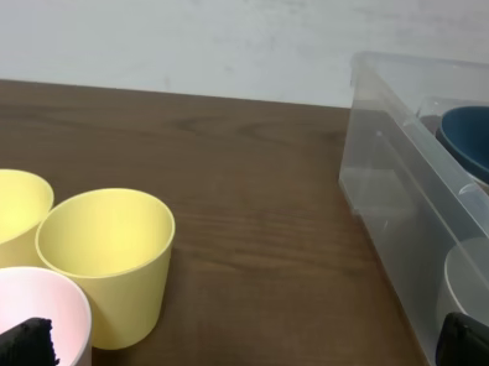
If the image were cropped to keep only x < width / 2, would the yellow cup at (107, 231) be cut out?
no
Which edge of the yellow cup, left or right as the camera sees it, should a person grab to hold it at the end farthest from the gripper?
left
